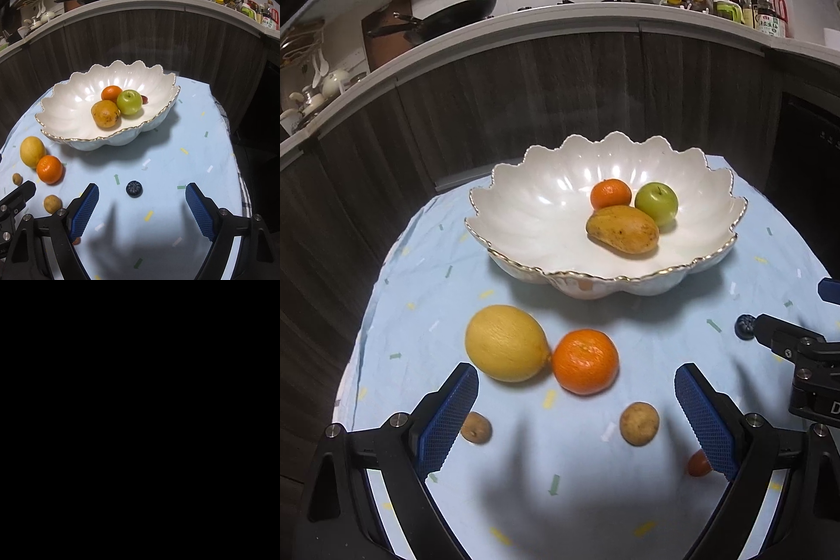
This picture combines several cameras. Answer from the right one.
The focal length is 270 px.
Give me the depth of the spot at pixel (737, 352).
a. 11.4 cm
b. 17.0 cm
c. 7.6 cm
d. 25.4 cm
b. 17.0 cm

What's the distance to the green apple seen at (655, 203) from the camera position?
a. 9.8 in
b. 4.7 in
a. 9.8 in

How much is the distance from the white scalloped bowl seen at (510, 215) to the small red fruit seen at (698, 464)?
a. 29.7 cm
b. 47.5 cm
a. 29.7 cm

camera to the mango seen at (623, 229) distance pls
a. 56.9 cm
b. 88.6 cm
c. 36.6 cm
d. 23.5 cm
d. 23.5 cm

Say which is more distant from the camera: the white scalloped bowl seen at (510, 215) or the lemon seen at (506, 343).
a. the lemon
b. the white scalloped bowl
b. the white scalloped bowl

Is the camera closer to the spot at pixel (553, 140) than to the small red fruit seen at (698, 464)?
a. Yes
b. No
b. No

